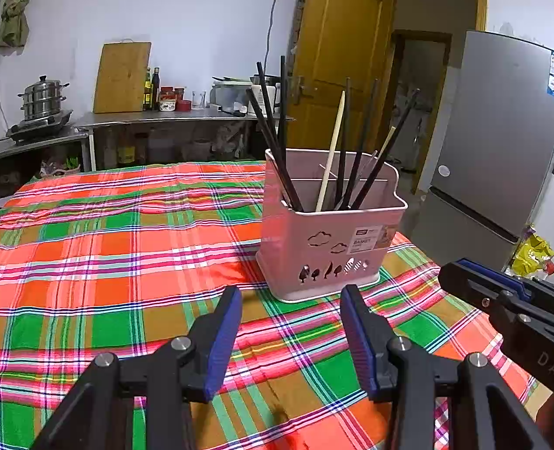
Q1. Tell me the distance from the viewpoint to the pink basket located at <328, 245>. [inches] Return JSON.
A1. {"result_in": 10.2}

Q2. what is distance between the surface at <84, 336> and the plaid tablecloth located at <97, 263>
[inches] Return JSON.
A2. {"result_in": 4.3}

Q3. For this image, determine the depth of the surface at <136, 428>. [inches] Return JSON.
A3. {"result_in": 5.4}

Q4. Say which is more distant from the camera: the plaid tablecloth located at <97, 263> or the surface at <120, 129>. Return JSON.
A4. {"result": "surface at <120, 129>"}

